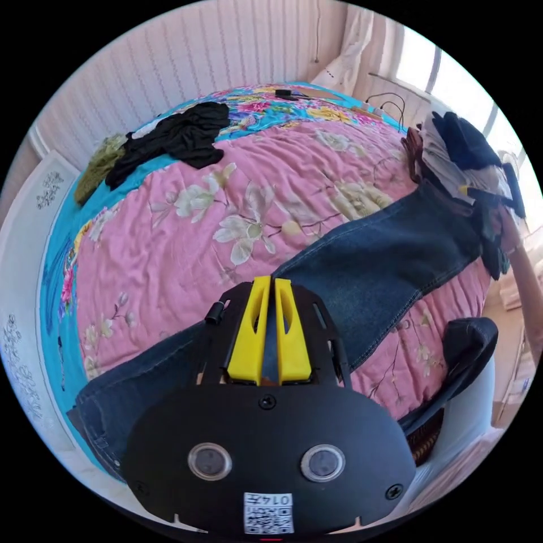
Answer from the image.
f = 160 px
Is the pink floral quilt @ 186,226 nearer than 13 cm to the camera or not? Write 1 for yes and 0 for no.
0
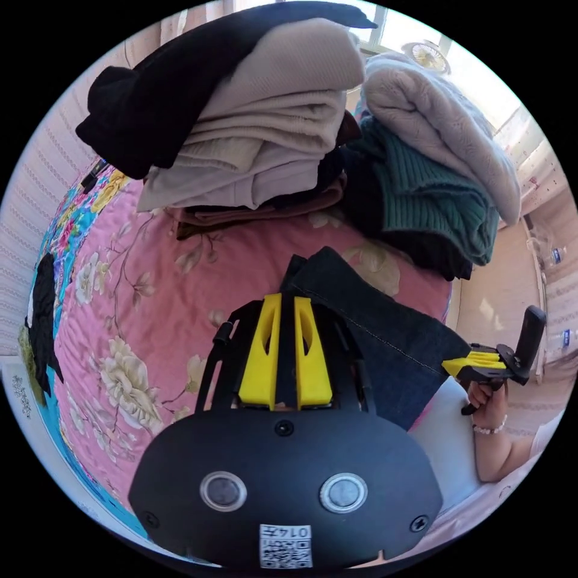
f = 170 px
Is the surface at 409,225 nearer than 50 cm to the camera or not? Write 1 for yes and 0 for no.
1
